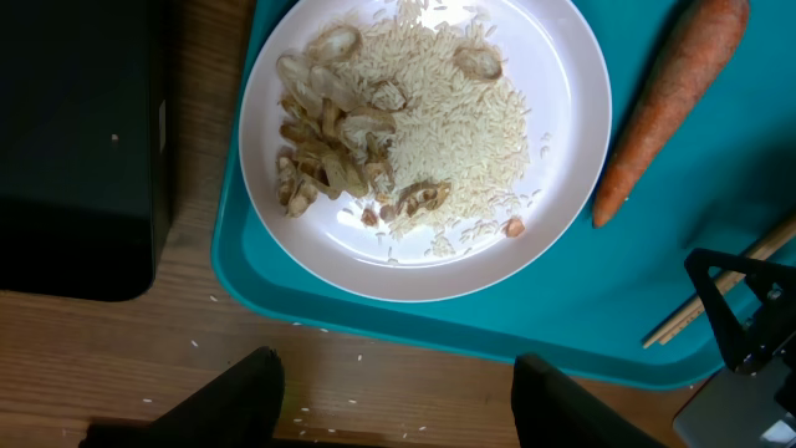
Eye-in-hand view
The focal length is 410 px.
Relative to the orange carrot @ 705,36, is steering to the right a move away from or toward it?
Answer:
toward
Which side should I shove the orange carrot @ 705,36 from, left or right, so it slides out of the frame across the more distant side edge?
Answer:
right
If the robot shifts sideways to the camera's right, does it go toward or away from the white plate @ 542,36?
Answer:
toward
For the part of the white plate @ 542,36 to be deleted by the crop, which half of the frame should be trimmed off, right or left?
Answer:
right
